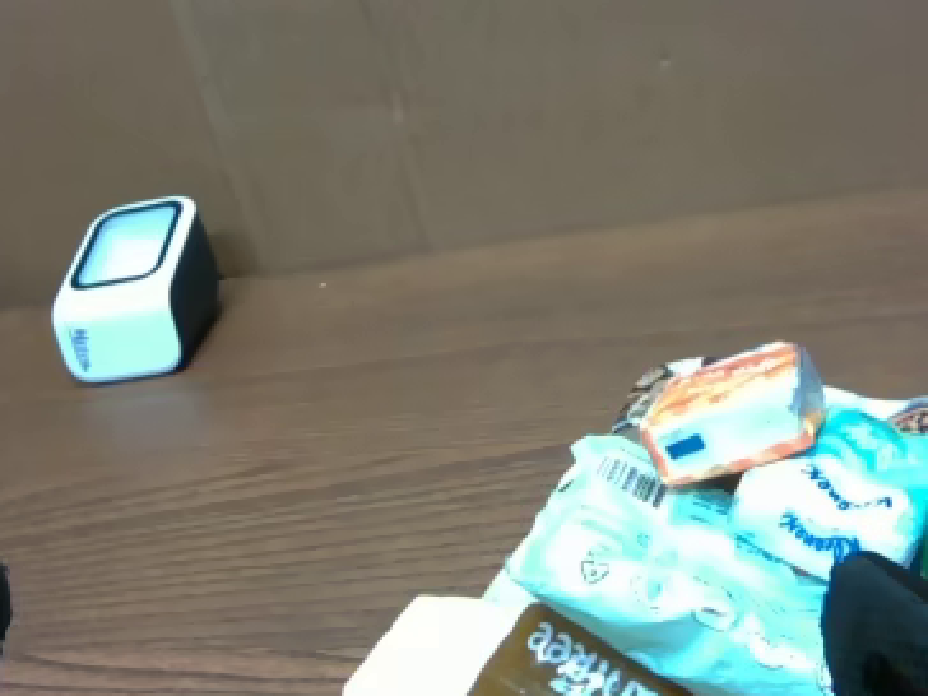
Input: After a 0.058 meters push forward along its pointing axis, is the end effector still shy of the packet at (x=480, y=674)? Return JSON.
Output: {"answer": true}
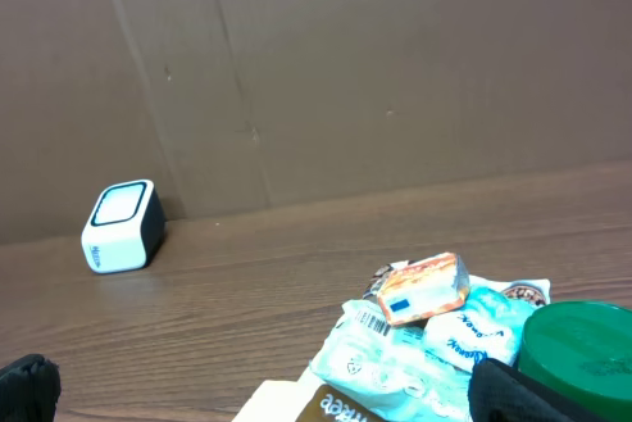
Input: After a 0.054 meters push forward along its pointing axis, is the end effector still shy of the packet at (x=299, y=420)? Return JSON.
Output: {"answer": true}
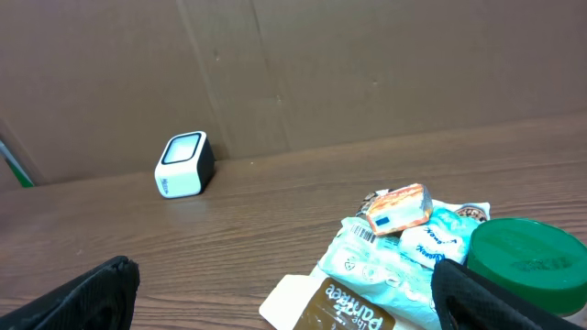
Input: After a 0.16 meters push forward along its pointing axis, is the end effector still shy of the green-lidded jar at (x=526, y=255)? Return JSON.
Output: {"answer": false}
